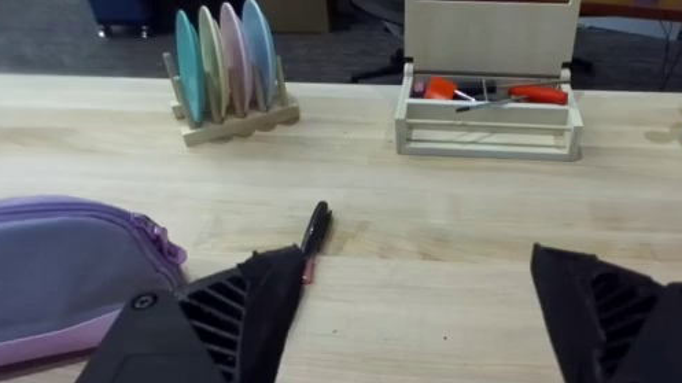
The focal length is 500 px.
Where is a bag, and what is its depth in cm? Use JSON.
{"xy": [52, 275], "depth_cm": 30.7}
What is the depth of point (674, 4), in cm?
121.0
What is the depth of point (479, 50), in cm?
55.0
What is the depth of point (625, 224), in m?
0.435
